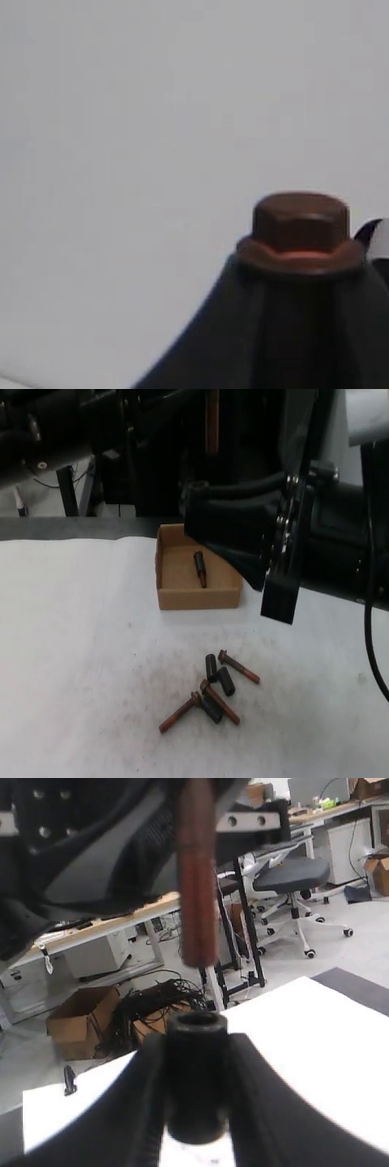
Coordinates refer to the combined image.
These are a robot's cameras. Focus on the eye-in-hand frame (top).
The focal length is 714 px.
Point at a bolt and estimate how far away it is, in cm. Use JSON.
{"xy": [298, 224], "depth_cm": 10.8}
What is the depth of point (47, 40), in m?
0.611
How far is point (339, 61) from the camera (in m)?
0.570
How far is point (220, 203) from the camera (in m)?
0.619
